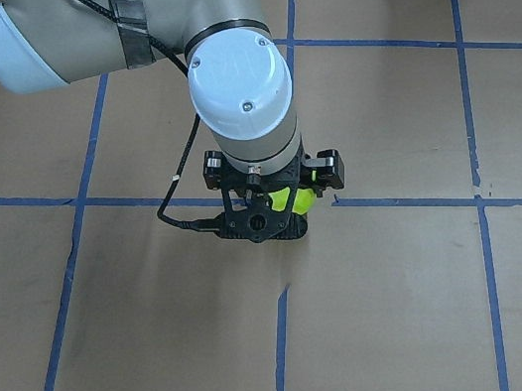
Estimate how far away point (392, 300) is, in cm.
80.1
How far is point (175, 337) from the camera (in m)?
0.770
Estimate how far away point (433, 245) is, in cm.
83.4
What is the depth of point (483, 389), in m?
0.759
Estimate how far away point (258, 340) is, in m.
0.768
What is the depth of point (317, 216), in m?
0.836
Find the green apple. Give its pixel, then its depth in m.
(280, 196), 0.649 m
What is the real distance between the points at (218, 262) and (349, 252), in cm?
15.5
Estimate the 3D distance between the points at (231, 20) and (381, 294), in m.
0.400
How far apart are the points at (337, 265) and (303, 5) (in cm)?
38.2
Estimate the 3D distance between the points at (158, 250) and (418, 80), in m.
0.403
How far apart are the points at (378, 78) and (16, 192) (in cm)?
48.0
